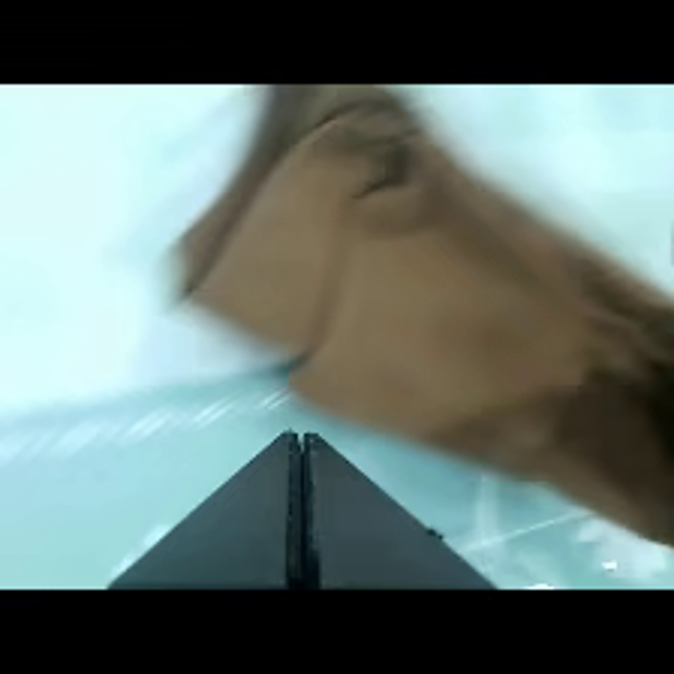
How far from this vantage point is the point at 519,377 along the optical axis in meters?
0.456

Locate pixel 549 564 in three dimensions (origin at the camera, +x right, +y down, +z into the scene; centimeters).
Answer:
(15.3, 14.0, 46.9)

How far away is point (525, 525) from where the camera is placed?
46.1 centimetres

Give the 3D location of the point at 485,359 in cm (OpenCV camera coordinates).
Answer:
(10.6, 0.7, 44.6)

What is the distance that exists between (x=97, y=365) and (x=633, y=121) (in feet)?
1.260

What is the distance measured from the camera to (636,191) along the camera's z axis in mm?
491

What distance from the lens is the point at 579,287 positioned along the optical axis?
18.60 inches

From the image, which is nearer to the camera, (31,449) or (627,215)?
(31,449)

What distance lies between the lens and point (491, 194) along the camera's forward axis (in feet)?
1.460

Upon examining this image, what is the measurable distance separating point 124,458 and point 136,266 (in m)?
0.097

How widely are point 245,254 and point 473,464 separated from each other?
19.1 cm

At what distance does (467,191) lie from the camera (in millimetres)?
438

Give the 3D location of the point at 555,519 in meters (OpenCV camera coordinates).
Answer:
(0.157, 0.111, 0.471)

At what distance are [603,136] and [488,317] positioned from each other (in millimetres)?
151

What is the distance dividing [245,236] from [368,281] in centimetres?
7.7

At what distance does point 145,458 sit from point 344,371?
0.390ft

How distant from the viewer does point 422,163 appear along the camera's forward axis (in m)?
0.425

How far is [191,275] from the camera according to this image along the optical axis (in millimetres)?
373

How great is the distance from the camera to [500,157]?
0.447 metres
